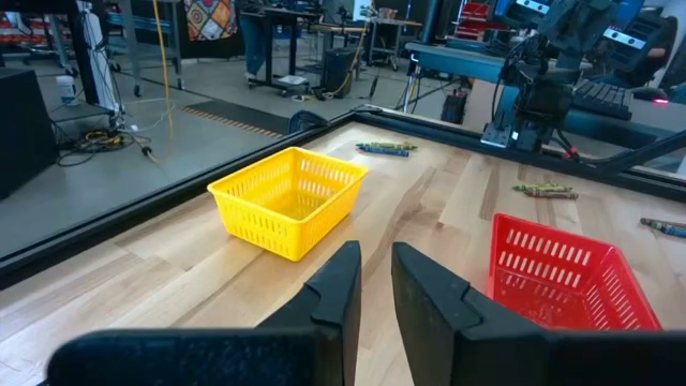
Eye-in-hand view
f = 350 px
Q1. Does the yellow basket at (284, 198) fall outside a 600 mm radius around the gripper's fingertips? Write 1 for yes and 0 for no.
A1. 0

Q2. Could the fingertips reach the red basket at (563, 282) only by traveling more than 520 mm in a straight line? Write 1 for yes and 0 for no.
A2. 0

